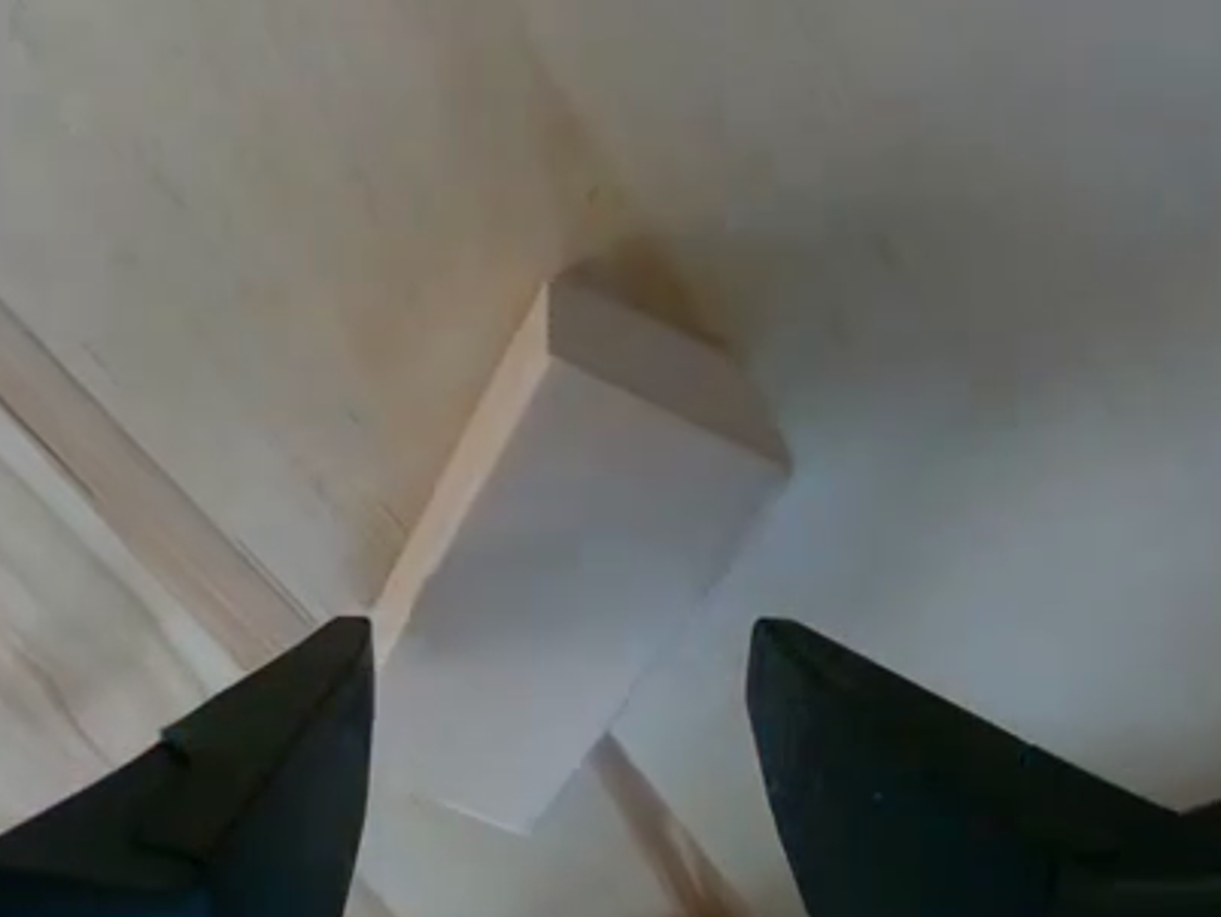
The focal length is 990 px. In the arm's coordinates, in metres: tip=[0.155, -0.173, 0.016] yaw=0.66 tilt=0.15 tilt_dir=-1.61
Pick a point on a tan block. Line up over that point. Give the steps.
Tan block: pixel (572, 599)
Where the gripper would land: (583, 616)
Gap right in the image ~ -0.002 m
Gap up in the image ~ 0.003 m
Image right, in the arm's axes = (cos(yaw), sin(yaw)) = (cos(0.66), sin(0.66)) = (0.790, 0.613)
Image up, in the arm's axes = (-sin(yaw), cos(yaw)) = (-0.613, 0.790)
Move = gap right * image right + gap up * image up = -0.002 * (0.790, 0.613) + 0.003 * (-0.613, 0.790) = (-0.003, 0.001) m
New position = tip + move = (0.155, -0.173) + (-0.003, 0.001) = (0.152, -0.172) m
Distance to move = sqrt((-0.003)**2 + 0.001**2) = 0.003 m
Lined up before moving (within 0.02 m)? 0.003 < 0.02, so yes
